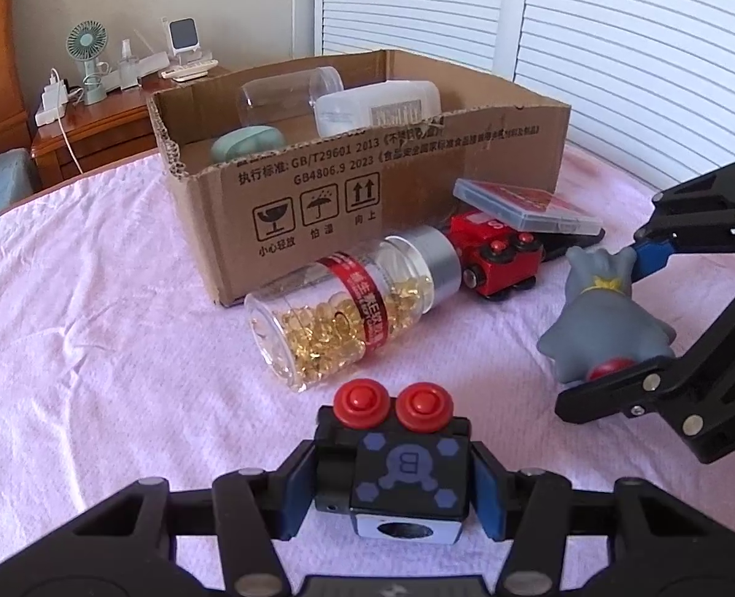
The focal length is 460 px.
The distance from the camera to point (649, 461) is sixteen centimetres.
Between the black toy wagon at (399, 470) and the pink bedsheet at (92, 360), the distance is seventeen centimetres.
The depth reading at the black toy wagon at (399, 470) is thirteen centimetres.
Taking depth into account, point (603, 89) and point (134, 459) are sixty-eight centimetres apart.
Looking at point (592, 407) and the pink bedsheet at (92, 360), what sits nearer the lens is point (592, 407).
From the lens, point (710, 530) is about six centimetres away.
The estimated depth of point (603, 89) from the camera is fifty-four centimetres.
